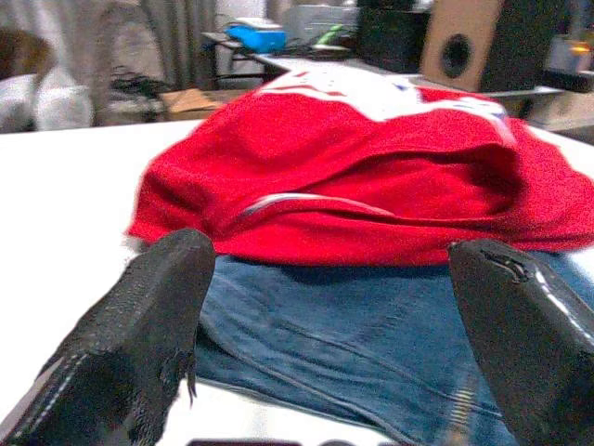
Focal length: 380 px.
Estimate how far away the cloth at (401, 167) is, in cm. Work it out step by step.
True size ≈ 31.5 cm
Edge pixels: (148, 167), (570, 167)
Size in the image = 570 - 148 = 422 px
Depth = focal length × true size / size in the image = 380 × 31.5 / 422 = 28.4 cm
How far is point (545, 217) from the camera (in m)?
0.22
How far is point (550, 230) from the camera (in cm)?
23.2
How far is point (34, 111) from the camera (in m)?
1.11
